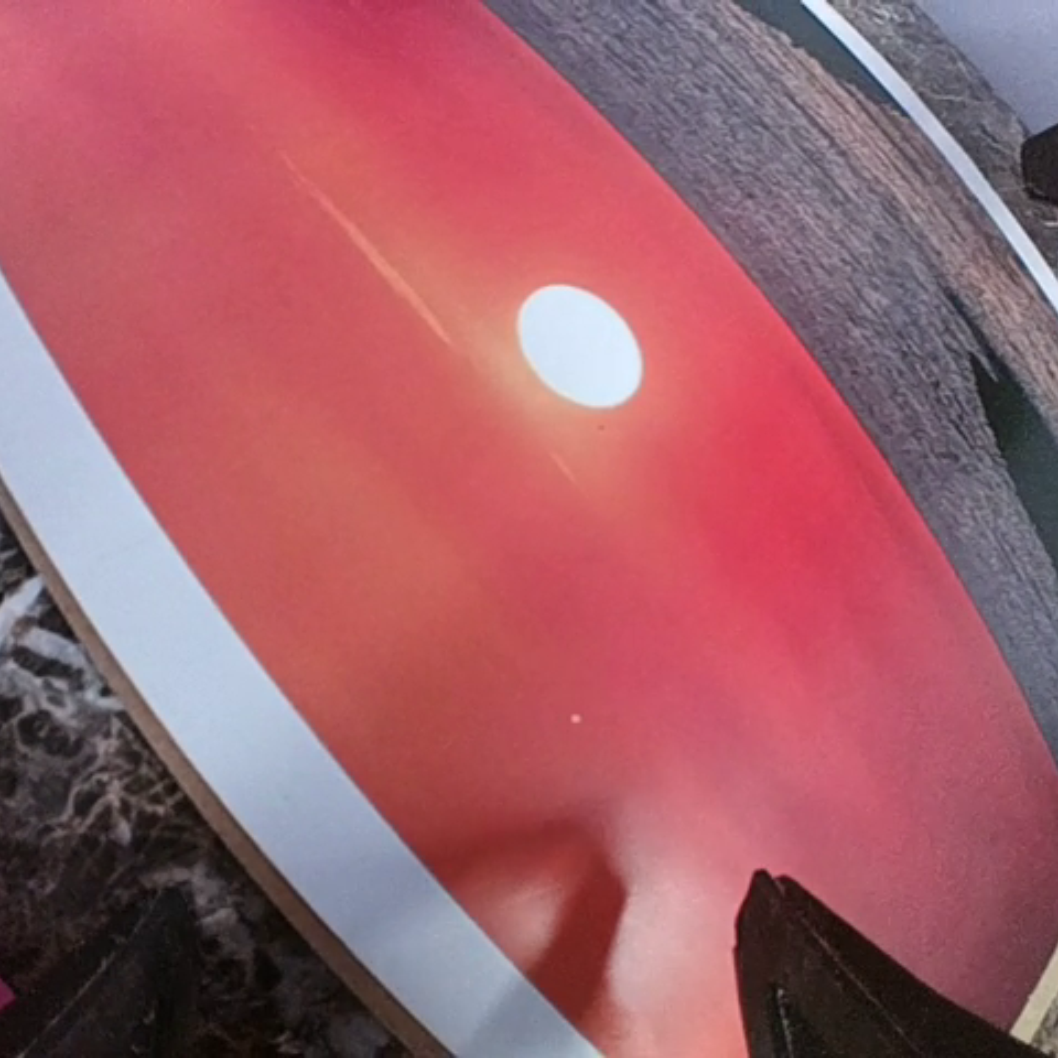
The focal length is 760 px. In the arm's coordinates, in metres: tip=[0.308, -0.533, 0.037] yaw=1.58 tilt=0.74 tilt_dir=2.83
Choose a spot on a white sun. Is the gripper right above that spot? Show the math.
White sun: at (580, 347)
Where the gripper would land: (441, 911)
Gap right in the picture ≈ 0.027 m
Gap up in the picture ≈ 0.097 m
Picture right, in the arm's axes = (cos(yaw), sin(yaw)) = (cos(1.58), sin(1.58)) = (-0.009, 1.000)
Picture up, in the arm's axes = (-sin(yaw), cos(yaw)) = (-1.000, -0.009)
Move = gap right × picture right + gap up × picture up = 0.027 × (-0.009, 1.000) + 0.097 × (-1.000, -0.009) = (-0.097, 0.026) m
Target = tip + move = (0.308, -0.533) + (-0.097, 0.026) = (0.211, -0.507) m
Distance to move = √((-0.097)² + 0.026²) = 0.100 m
Lined up (within 0.02 m)? 0.100 ≥ 0.02, so no
